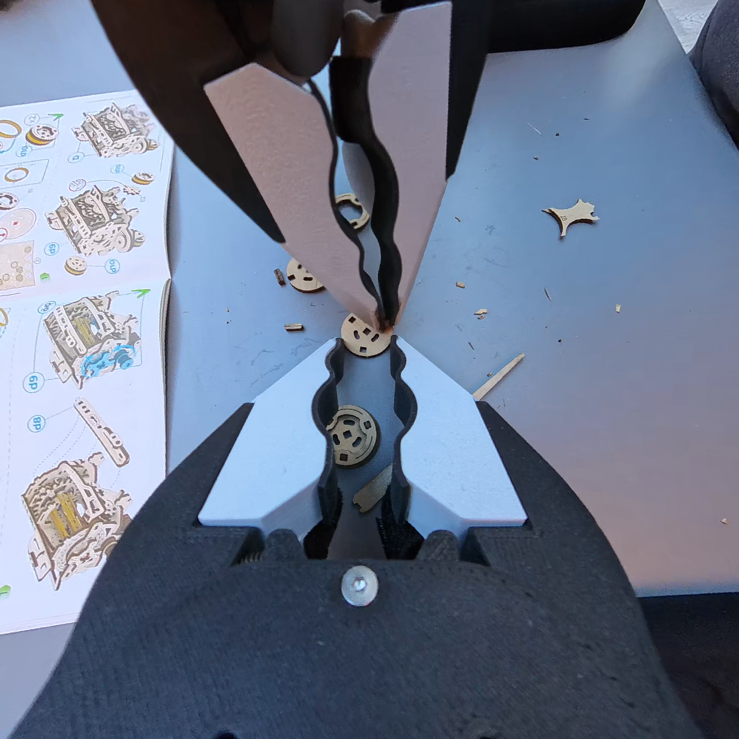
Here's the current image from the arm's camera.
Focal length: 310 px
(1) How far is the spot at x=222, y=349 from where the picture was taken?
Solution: It's 157 millimeters away.
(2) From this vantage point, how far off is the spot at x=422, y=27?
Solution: Roughly 77 millimeters.
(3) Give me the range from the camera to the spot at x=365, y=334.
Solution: Somewhere near 155 millimeters.
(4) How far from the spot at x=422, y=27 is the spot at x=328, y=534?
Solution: Estimated: 167 millimeters.
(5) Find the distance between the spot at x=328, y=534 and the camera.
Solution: Close to 131 millimeters.
